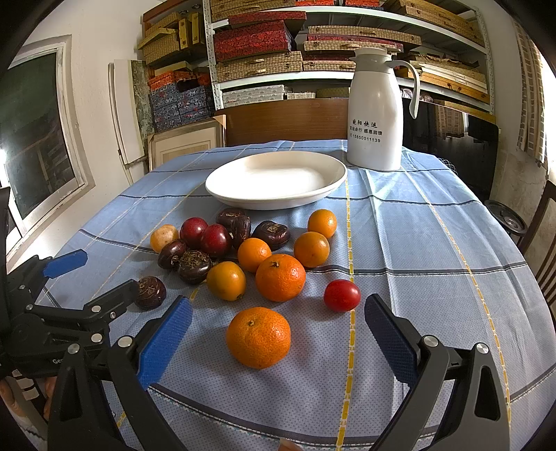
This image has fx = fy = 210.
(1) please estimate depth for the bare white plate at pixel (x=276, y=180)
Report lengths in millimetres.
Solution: 408 mm from the camera.
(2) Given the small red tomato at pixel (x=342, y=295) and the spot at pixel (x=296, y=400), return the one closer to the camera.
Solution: Looks like the spot at pixel (x=296, y=400).
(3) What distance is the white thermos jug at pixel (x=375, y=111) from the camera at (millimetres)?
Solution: The white thermos jug at pixel (x=375, y=111) sits about 369 mm away.
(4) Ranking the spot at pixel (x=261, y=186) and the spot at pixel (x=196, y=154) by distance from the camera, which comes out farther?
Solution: That would be the spot at pixel (x=196, y=154).
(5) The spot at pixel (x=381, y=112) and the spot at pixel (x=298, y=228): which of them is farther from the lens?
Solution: The spot at pixel (x=381, y=112) is more distant.
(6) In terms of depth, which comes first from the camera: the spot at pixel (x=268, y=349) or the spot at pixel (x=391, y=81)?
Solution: Going with the spot at pixel (x=268, y=349).
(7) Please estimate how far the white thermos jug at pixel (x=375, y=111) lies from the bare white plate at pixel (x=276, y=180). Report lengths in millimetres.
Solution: Approximately 269 mm.
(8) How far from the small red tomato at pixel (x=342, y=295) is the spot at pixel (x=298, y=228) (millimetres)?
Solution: Estimated: 133 mm.
